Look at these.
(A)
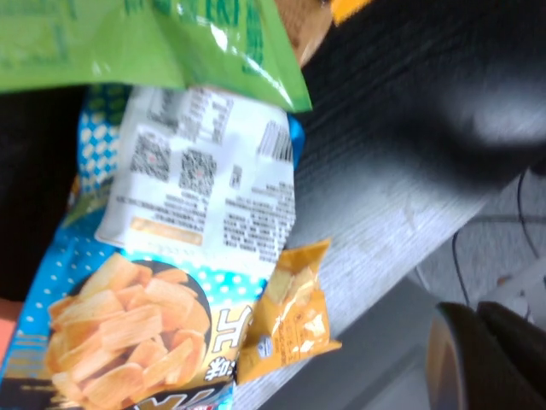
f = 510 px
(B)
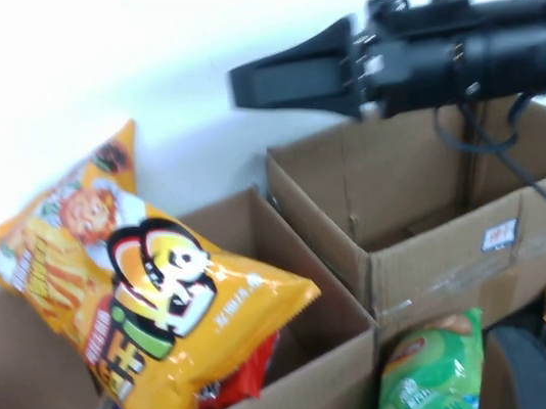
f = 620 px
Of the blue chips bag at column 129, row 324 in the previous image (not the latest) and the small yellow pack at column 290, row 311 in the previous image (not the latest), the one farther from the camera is the small yellow pack.
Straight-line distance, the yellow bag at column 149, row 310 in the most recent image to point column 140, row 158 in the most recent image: 170 mm.
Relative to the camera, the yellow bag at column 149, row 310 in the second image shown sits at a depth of 419 mm.
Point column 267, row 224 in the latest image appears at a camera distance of 592 mm.
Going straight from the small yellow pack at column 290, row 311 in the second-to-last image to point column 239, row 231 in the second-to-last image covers 73 mm.
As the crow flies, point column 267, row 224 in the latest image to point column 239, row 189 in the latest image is 48 mm.
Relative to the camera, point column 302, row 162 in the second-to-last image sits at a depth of 333 mm.
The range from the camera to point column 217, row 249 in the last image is 446 mm.
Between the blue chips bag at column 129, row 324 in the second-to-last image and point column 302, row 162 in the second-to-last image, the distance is 158 mm.
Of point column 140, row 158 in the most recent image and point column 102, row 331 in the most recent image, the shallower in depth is point column 102, row 331 in the most recent image.
